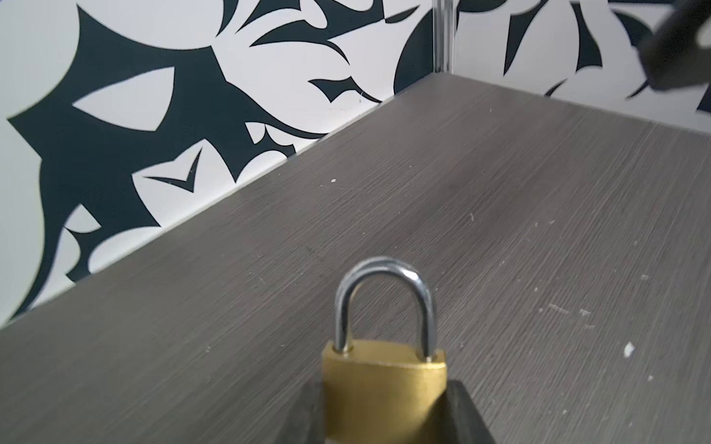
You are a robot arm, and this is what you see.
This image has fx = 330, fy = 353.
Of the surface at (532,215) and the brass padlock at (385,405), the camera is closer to the brass padlock at (385,405).
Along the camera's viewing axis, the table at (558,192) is 39cm out.
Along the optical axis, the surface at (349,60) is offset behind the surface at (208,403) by 32cm.
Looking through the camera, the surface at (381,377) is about 9cm away.
